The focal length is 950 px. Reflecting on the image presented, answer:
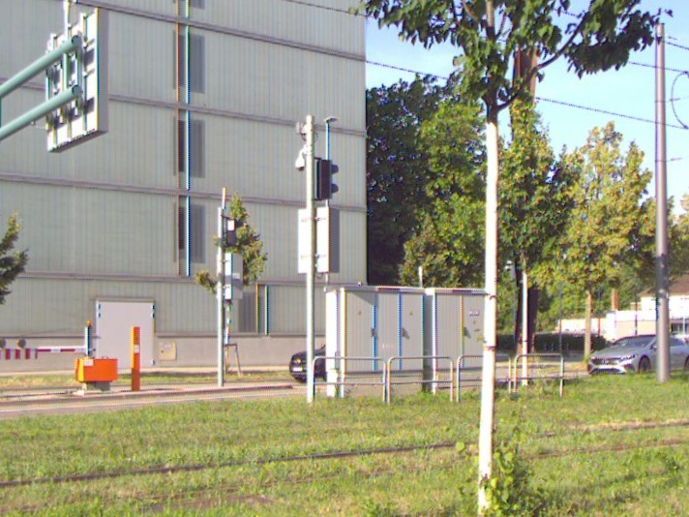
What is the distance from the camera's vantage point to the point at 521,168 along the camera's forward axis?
71.7 feet

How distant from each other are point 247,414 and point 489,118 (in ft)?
30.5

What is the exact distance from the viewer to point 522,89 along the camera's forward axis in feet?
22.0

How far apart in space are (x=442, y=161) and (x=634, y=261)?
11.2 metres

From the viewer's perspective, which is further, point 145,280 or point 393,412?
point 145,280

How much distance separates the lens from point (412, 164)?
180 ft

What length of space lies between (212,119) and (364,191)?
1295 cm

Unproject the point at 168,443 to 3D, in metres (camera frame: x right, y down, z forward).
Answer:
(-2.10, 2.11, 11.08)

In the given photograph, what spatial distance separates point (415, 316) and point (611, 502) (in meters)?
13.0

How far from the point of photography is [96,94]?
723 inches

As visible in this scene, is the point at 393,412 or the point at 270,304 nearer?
the point at 393,412

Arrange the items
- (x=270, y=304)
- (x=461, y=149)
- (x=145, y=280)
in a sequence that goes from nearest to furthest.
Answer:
(x=145, y=280) < (x=270, y=304) < (x=461, y=149)

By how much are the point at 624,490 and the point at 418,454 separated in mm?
3207

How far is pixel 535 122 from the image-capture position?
73.3 ft

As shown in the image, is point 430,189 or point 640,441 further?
point 430,189

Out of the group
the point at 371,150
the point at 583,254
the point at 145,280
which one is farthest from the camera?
the point at 371,150

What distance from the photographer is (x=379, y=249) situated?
5503 centimetres

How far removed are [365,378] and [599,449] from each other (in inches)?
339

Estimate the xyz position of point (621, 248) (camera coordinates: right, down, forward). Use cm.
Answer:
(1366, -43, 4850)

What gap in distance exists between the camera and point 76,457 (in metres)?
9.72

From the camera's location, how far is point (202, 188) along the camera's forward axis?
137ft

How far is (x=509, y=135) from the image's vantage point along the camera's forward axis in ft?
71.8

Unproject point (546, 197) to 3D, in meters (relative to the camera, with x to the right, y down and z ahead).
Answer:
(4.69, -1.34, 22.93)
